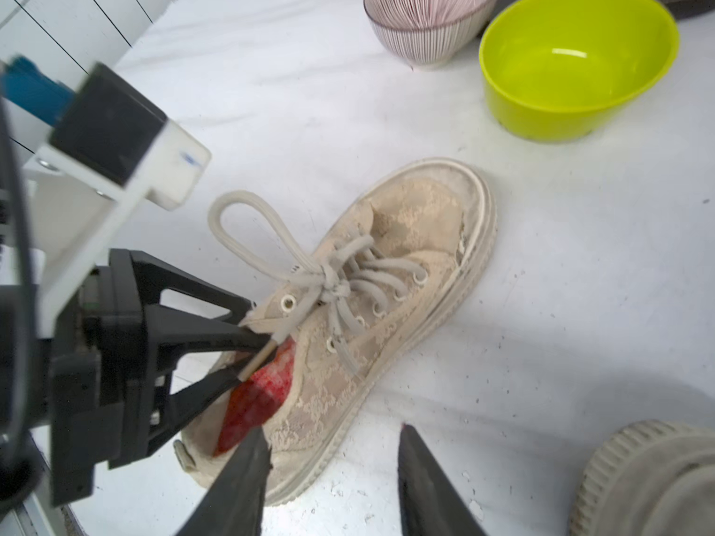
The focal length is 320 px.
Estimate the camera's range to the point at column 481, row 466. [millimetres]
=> Looks like 195 millimetres.
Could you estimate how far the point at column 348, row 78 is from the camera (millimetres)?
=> It's 345 millimetres away.
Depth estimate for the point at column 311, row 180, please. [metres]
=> Roughly 0.301 metres from the viewpoint.
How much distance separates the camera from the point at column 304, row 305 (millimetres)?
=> It's 181 millimetres away.
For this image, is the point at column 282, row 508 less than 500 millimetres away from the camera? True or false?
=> true
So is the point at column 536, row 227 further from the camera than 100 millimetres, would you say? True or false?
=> true
